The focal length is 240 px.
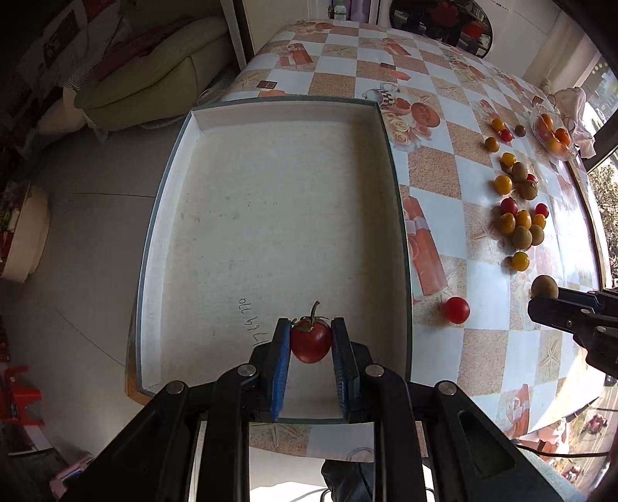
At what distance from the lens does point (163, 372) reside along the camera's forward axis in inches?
6.75

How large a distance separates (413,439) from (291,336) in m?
0.074

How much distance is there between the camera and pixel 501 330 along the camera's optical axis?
177mm

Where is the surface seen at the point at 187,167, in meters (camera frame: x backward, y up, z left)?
(-0.223, 0.106, 0.137)

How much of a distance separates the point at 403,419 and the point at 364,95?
0.339 metres

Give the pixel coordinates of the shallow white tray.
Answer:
(270, 216)

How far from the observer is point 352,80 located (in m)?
0.266

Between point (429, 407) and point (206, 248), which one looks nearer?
point (429, 407)

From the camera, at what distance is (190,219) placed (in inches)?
8.11

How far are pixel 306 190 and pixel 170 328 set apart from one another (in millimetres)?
177

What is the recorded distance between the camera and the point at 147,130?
1.007m

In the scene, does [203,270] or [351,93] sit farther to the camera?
[351,93]

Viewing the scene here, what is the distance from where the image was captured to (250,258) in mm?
195

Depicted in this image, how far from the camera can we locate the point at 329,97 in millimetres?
207

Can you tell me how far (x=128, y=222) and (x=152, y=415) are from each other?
116.2 cm

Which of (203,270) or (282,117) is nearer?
(203,270)

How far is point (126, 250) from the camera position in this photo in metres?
0.822

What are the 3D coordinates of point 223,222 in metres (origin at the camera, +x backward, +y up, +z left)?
(-0.204, 0.037, 0.080)
